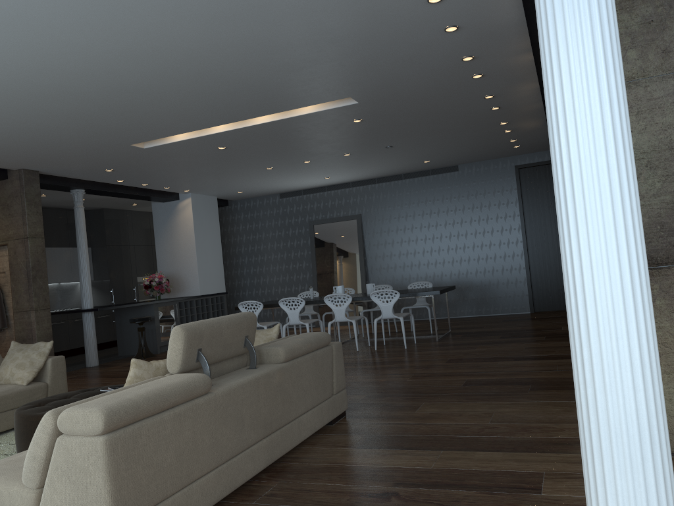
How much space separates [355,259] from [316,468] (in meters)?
8.87

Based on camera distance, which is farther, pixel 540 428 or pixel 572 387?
pixel 572 387

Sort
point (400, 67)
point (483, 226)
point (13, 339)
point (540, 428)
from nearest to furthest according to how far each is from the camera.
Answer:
point (540, 428), point (400, 67), point (13, 339), point (483, 226)

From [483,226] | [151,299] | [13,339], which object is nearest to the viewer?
[13,339]

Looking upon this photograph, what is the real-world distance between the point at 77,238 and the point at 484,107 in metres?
6.67

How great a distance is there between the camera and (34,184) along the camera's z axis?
8272 mm

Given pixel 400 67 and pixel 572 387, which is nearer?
pixel 572 387

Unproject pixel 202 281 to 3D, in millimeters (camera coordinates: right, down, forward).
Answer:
(-2715, 564, 11772)

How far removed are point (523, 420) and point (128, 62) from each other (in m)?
4.08

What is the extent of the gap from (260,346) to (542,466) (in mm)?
1851

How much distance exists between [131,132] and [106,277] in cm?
656

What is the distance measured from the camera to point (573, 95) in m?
1.26

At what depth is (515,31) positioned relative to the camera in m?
4.90

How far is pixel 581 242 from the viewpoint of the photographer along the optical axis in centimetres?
126

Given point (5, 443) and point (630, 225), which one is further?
point (5, 443)

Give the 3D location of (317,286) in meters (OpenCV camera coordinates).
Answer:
(-0.42, 0.71, 12.52)

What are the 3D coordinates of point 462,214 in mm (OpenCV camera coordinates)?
(2469, -758, 11494)

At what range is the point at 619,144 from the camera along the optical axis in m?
1.24

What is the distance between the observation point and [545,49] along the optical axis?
1.31 meters

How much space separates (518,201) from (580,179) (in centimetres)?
1029

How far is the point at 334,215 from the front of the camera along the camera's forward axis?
12.5 m

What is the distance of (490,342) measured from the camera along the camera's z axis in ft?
25.6

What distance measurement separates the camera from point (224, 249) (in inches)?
534
